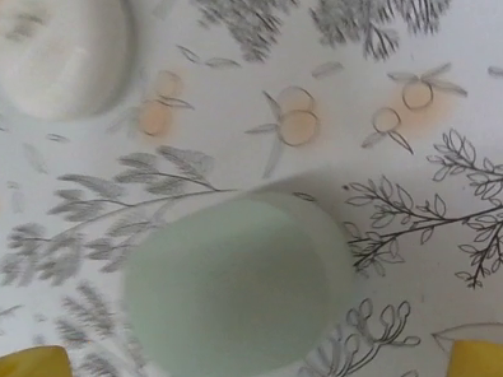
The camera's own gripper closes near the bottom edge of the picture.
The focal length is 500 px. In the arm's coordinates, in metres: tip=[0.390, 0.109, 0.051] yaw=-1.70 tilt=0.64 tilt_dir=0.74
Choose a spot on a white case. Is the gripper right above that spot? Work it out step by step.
White case: pixel (57, 36)
Going straight down, the gripper lands at: (298, 340)
Error right in the image ≈ -0.073 m
Error up in the image ≈ 0.075 m
Image right, in the arm's axes = (cos(yaw), sin(yaw)) = (cos(-1.70), sin(-1.70)) = (-0.129, -0.992)
Image up, in the arm's axes = (-sin(yaw), cos(yaw)) = (0.992, -0.129)
Move = error right * image right + error up * image up = -0.073 * (-0.129, -0.992) + 0.075 * (0.992, -0.129) = (0.084, 0.063) m
Goal = tip + move = (0.390, 0.109) + (0.084, 0.063) = (0.474, 0.172) m
Length of the move = sqrt(0.084^2 + 0.063^2) = 0.105 m
Lined up (within 0.02 m)? 0.105 >= 0.02, so no
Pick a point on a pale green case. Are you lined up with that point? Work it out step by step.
Pale green case: pixel (238, 285)
Going straight down, the gripper lands at: (298, 340)
Error right in the image ≈ -0.014 m
Error up in the image ≈ 0.011 m
Image right, in the arm's axes = (cos(yaw), sin(yaw)) = (cos(-1.70), sin(-1.70)) = (-0.129, -0.992)
Image up, in the arm's axes = (-sin(yaw), cos(yaw)) = (0.992, -0.129)
Move = error right * image right + error up * image up = -0.014 * (-0.129, -0.992) + 0.011 * (0.992, -0.129) = (0.013, 0.012) m
Goal = tip + move = (0.390, 0.109) + (0.013, 0.012) = (0.403, 0.121) m
Length of the move = sqrt(0.013^2 + 0.012^2) = 0.018 m
Lined up (within 0.02 m)? 0.018 < 0.02, so yes
